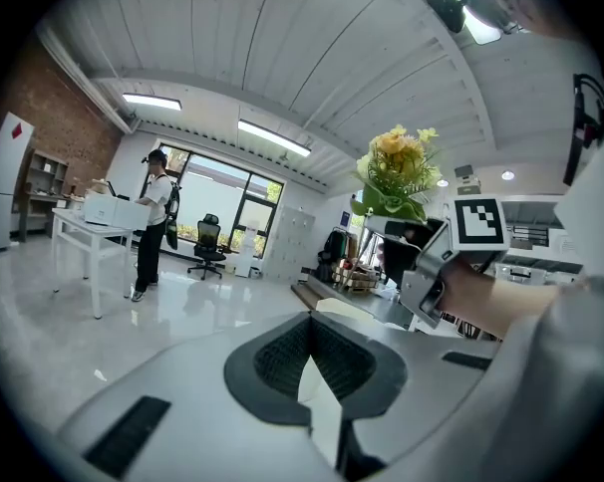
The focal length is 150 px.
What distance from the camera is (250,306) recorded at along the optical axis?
207.7 centimetres

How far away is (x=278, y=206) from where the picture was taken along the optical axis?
3.94 metres

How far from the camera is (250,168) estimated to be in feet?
11.72

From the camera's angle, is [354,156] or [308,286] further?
[308,286]

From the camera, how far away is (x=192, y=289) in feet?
6.38

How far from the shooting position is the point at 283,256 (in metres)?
3.51

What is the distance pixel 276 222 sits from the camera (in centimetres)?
376.4

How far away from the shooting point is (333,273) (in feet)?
12.14

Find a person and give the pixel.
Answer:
[150, 221]

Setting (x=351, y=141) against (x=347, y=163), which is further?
(x=347, y=163)

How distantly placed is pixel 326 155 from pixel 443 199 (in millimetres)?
5523

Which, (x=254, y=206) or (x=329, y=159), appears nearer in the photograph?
(x=329, y=159)

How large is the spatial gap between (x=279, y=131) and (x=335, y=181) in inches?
76.96

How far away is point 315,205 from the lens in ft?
13.91

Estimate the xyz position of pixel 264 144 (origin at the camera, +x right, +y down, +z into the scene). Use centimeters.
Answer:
(-80.7, -204.7, 283.8)

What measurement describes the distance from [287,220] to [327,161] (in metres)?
1.57

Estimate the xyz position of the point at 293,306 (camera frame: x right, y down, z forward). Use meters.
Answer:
(-0.149, 1.126, 2.471)

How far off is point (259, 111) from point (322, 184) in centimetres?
278.0
